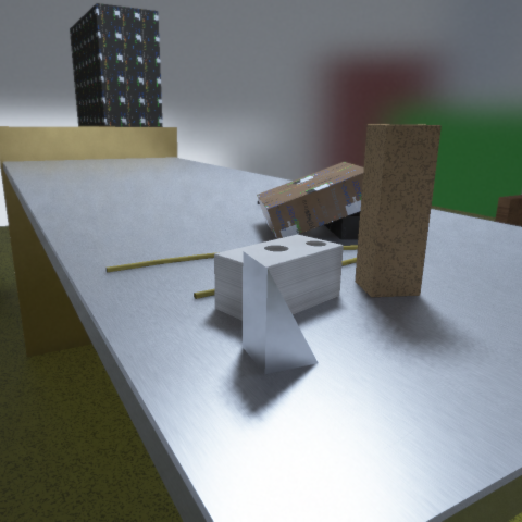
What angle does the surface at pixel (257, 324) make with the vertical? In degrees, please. 0
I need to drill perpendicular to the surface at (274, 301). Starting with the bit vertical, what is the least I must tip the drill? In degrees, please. 90
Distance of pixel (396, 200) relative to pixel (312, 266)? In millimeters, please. 97
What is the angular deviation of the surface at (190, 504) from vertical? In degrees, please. 1
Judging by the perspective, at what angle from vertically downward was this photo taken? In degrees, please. 73
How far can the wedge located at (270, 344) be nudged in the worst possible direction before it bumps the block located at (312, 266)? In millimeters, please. 25
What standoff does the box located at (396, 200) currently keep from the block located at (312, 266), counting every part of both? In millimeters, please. 28
